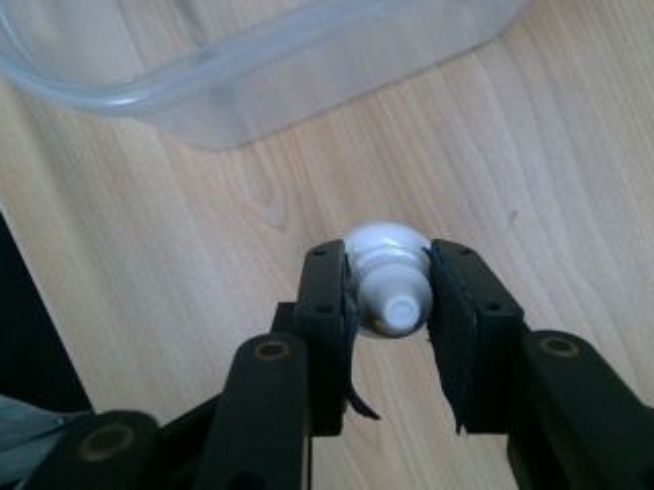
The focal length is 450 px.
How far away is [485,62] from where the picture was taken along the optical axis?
7.90 inches

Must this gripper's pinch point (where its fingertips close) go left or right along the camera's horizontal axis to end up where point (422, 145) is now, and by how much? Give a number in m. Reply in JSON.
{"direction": "right", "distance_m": 0.029}

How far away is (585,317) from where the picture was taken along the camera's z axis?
0.21m

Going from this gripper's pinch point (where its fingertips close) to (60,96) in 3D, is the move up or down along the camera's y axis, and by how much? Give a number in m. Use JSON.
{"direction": "up", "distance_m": 0.041}

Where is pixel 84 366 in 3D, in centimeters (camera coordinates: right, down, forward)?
(-11.5, 5.8, 21.7)

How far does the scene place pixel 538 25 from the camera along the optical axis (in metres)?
0.20

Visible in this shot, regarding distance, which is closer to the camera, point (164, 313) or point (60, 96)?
point (60, 96)

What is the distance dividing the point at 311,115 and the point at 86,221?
0.12 m

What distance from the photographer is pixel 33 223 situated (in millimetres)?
213

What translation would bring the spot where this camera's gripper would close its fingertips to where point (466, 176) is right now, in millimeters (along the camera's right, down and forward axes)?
(51, -39, 93)

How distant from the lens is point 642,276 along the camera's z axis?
0.671 ft

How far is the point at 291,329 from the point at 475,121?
0.523ft

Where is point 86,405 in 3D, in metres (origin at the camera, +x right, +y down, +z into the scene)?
(-0.167, 0.112, 0.318)

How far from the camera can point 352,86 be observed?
0.666 feet

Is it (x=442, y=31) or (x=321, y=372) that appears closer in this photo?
(x=321, y=372)

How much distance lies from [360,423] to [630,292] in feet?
0.47

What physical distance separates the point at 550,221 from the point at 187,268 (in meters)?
0.17

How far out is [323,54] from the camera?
0.20 meters

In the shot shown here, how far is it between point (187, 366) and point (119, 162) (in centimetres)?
10.1

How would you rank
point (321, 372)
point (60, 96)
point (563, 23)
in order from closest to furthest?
1. point (321, 372)
2. point (60, 96)
3. point (563, 23)

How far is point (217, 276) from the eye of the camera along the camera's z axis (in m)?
0.21

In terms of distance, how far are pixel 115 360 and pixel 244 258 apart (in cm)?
7.9

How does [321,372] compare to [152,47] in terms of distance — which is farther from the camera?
[152,47]

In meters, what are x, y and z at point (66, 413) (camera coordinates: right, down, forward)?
(-0.184, 0.119, 0.322)

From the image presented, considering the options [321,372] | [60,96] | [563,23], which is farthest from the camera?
[563,23]

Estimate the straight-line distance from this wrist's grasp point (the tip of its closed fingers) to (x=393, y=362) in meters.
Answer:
0.11

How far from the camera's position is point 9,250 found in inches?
10.92
